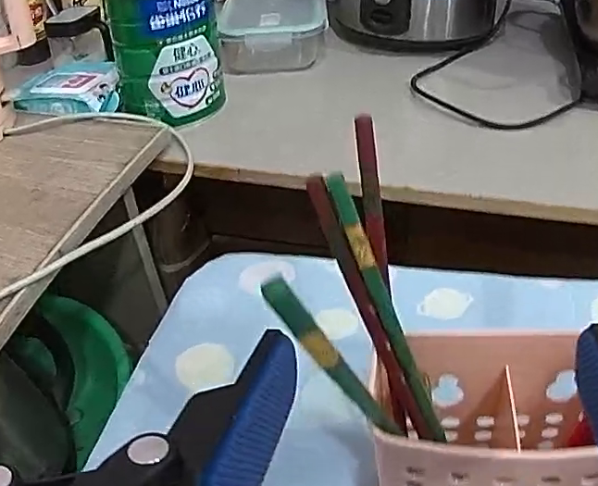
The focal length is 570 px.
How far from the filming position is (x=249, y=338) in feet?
1.465

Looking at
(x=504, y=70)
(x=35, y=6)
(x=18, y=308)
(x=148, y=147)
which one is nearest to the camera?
(x=18, y=308)

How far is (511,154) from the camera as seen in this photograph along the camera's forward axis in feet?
1.782

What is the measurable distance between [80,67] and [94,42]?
70 millimetres

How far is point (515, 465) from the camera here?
197 millimetres

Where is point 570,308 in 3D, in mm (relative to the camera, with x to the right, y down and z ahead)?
(218, 58, 424)

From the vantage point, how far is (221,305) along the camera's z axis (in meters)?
0.478

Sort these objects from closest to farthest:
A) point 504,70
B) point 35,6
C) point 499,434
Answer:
point 499,434 → point 504,70 → point 35,6

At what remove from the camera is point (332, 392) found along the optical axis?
39.8cm

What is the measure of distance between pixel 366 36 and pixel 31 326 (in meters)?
0.574

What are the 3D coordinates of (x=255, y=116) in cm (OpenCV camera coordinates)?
(-5.2, -14.2, 63.8)

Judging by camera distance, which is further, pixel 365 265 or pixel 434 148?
pixel 434 148

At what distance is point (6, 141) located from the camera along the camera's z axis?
0.586m

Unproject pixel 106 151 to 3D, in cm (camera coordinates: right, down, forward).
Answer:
(-19.7, -8.6, 54.8)

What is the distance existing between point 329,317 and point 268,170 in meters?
0.172

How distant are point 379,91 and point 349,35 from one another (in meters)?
0.195

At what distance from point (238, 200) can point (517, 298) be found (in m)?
0.415

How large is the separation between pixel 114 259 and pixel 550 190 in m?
0.503

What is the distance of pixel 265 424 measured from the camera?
105 millimetres

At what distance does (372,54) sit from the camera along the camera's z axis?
0.759m

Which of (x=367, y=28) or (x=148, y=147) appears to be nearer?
(x=148, y=147)

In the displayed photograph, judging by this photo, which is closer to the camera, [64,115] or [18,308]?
[18,308]

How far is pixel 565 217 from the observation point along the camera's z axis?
480 millimetres
